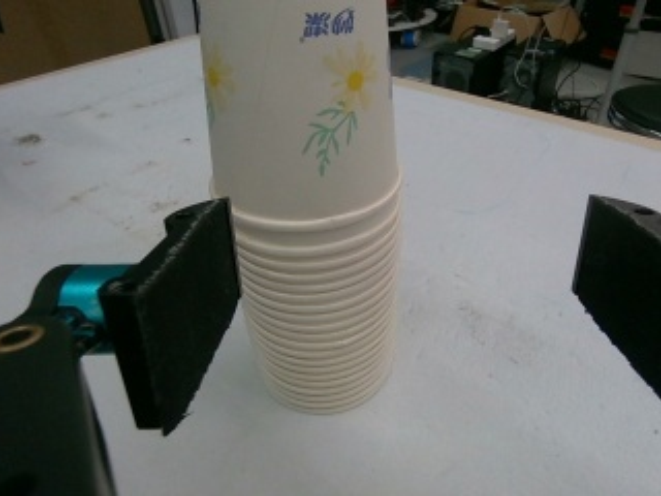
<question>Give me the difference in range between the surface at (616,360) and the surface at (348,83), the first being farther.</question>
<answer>9.9 cm</answer>
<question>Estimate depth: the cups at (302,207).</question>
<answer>14.5 cm</answer>
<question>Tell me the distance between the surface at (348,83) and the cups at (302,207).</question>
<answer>4.0 cm</answer>
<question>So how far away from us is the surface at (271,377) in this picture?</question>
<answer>21.2 cm</answer>
